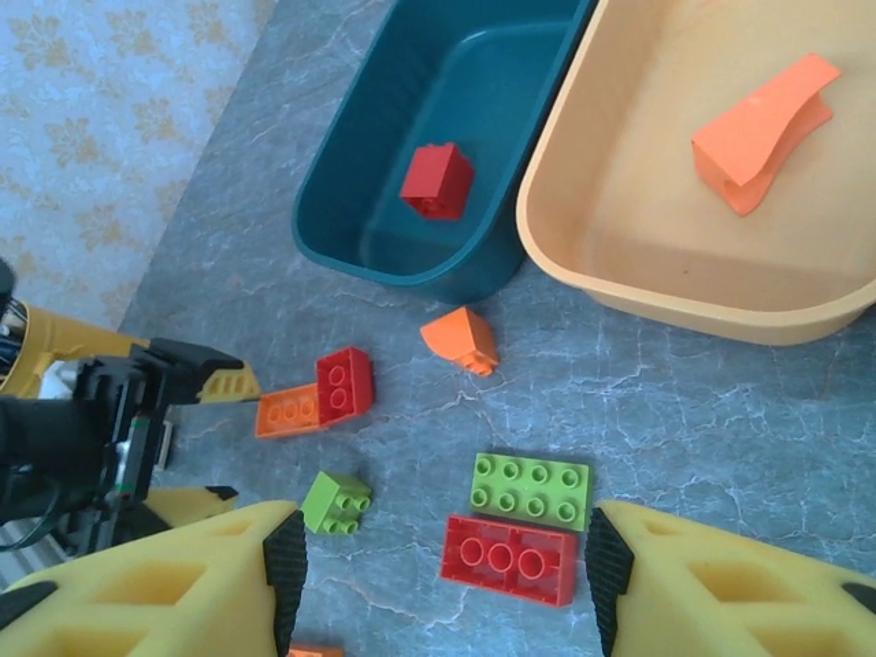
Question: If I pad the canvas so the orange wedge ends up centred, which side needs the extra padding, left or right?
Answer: right

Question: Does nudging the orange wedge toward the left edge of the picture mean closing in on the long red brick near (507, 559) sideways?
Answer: yes

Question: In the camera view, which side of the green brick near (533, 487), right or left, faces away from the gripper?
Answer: right

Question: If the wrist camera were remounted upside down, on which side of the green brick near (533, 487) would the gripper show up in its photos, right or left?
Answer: right

